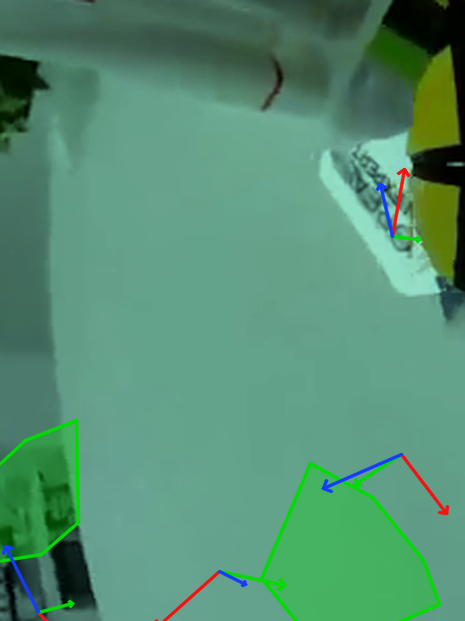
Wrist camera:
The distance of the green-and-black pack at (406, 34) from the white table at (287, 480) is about 24.0 cm.
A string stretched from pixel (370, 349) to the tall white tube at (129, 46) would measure 17.0 cm.
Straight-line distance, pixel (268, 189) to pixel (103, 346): 43.4 cm.
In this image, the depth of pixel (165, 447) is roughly 40.7 cm.
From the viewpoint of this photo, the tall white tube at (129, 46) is 15.5 cm away.
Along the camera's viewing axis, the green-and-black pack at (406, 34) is 15.5 cm out.
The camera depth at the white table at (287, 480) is 24.6 cm.
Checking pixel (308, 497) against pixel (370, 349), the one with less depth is pixel (370, 349).
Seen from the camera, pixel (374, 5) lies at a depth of 17.0 cm.
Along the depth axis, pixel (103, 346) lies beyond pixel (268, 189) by 35.9 cm.
